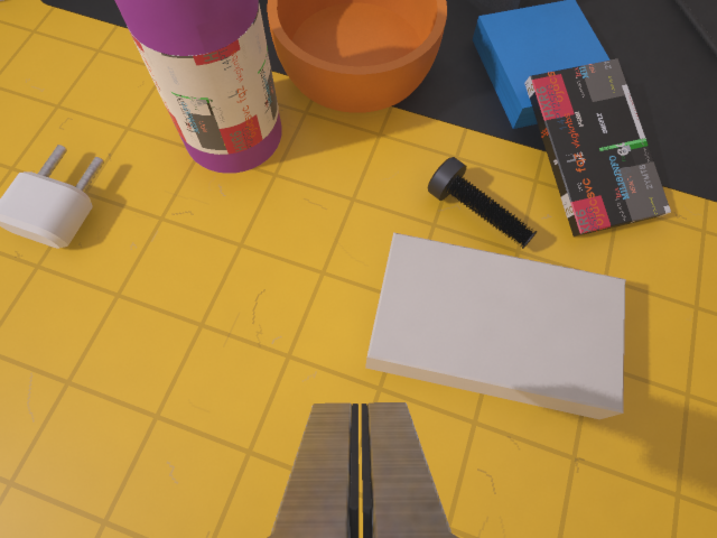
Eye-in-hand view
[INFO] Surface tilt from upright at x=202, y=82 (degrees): 0°
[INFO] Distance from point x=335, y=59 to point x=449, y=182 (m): 0.09 metres
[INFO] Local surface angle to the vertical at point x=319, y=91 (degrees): 8°
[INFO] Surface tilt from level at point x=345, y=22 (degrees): 0°
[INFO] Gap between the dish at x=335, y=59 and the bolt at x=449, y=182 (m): 0.04 metres
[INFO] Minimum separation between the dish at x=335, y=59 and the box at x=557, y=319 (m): 0.07 metres
